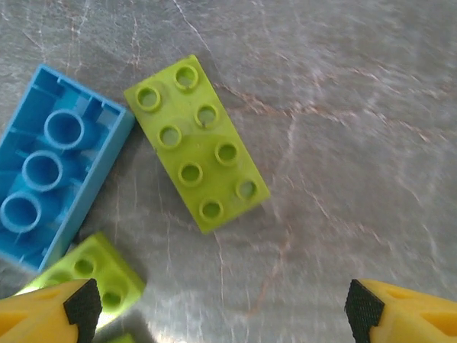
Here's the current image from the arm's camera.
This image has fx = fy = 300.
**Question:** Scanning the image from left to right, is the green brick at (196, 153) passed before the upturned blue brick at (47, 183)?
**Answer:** No

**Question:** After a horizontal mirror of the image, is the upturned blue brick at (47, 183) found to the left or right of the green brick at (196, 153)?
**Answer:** Right

